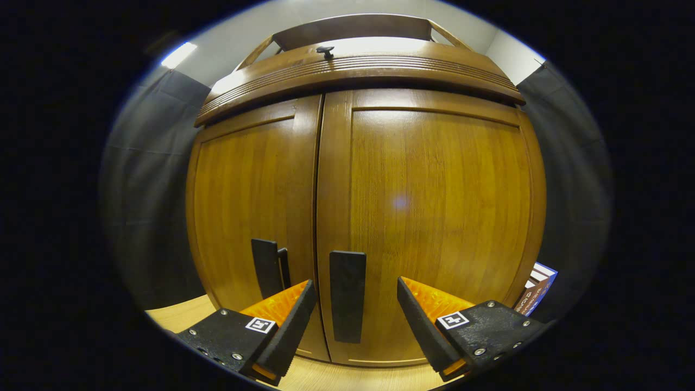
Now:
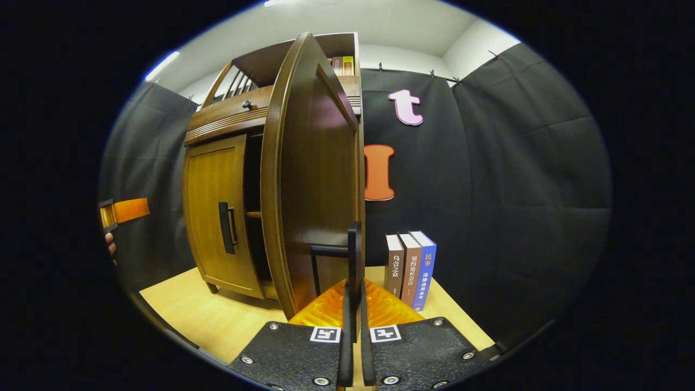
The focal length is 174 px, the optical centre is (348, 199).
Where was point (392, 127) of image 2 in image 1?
hidden
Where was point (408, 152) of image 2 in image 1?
hidden
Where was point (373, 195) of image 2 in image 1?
hidden
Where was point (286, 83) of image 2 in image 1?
moved
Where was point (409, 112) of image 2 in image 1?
hidden
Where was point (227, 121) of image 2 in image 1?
[280, 75]
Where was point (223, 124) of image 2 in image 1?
[271, 81]
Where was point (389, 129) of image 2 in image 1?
hidden
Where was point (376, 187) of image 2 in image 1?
hidden
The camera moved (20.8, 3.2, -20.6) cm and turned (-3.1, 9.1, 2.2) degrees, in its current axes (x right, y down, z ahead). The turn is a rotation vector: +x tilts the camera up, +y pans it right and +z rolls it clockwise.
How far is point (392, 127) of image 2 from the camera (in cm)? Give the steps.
In image 1: hidden, so can't triangulate
Estimated depth: about 86.7 cm
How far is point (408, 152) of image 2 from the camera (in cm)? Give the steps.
In image 1: hidden, so can't triangulate
Estimated depth: about 86.9 cm
